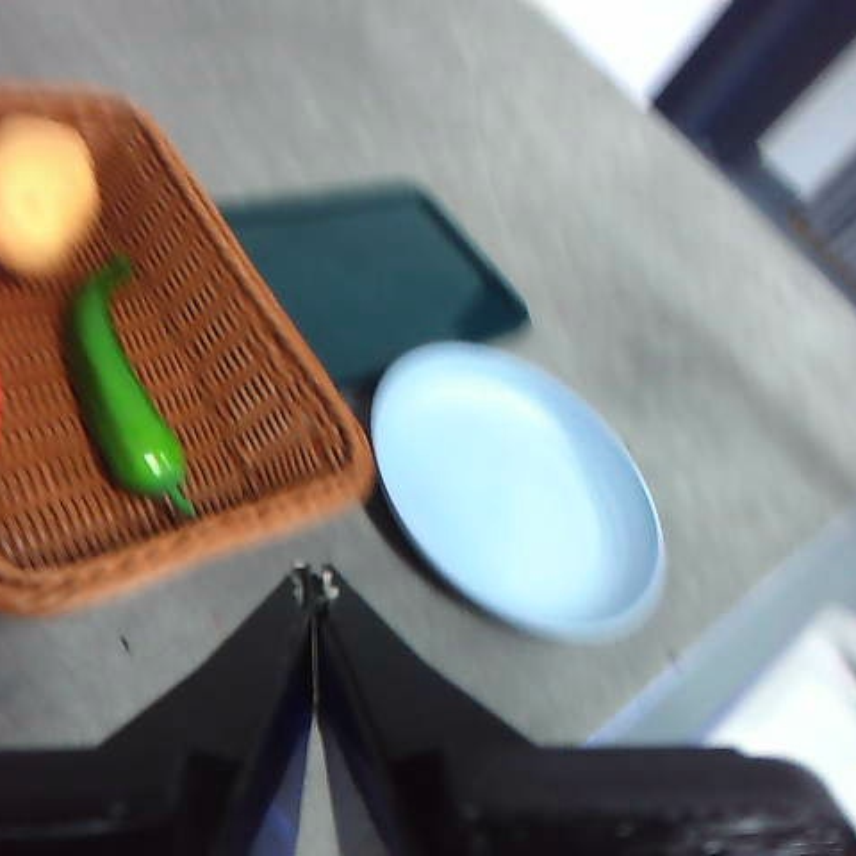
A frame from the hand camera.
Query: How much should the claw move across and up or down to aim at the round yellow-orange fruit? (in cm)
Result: Left 14 centimeters, then up 4 centimeters.
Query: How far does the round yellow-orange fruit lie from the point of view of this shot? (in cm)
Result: 39 centimeters.
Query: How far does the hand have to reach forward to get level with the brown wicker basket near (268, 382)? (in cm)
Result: 28 centimeters.
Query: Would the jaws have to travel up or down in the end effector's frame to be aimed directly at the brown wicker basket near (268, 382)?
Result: Down.
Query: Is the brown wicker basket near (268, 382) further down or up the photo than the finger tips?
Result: Up.
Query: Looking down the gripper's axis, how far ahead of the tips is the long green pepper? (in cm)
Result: 24 centimeters.
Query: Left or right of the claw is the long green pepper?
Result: Left.
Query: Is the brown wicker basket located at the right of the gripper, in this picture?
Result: No.
